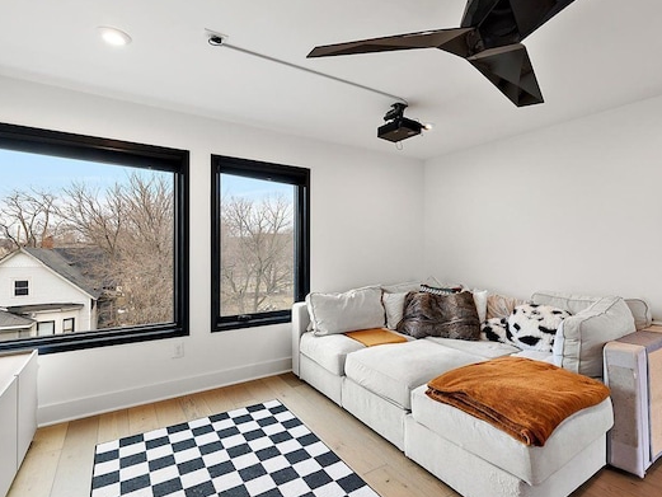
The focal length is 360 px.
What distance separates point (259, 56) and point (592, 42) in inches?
75.6

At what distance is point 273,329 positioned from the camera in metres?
3.69

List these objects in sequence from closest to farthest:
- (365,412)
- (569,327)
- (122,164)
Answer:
(569,327) < (365,412) < (122,164)

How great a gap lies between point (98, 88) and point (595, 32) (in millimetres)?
3249

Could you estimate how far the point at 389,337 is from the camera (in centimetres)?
323

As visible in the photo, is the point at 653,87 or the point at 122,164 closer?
the point at 653,87

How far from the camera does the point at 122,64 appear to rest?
2400 millimetres

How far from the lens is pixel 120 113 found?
2.98 metres

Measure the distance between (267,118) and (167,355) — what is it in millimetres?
2228

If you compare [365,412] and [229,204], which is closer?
[365,412]

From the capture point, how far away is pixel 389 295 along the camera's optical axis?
376 cm

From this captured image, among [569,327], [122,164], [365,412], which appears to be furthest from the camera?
[122,164]

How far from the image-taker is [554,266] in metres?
3.24

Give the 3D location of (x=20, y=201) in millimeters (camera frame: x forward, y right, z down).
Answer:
(2811, -2234, -345)

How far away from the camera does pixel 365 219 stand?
423 cm

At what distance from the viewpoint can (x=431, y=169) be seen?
180 inches

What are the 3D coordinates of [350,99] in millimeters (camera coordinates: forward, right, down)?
(2825, 160, -1166)

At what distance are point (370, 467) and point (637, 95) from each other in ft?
10.6

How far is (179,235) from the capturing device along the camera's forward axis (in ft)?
10.8

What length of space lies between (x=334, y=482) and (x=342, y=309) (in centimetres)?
157

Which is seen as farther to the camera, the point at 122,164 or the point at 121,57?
the point at 122,164

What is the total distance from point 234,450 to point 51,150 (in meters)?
2.48

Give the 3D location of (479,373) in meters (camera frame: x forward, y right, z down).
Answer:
(2.07, 0.87, 0.73)
